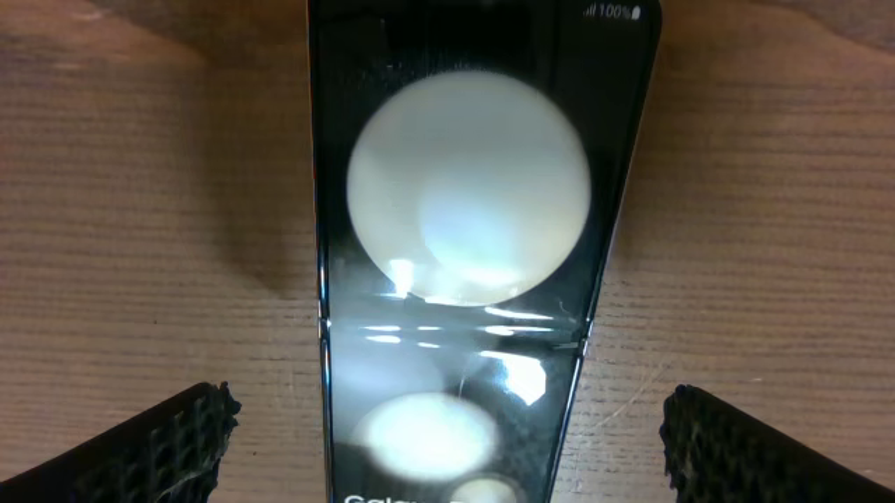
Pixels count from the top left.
Q1. What's the planar correction from the current tool axis to the phone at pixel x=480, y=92?
A1. 0.7 centimeters to the right; 6.0 centimeters up

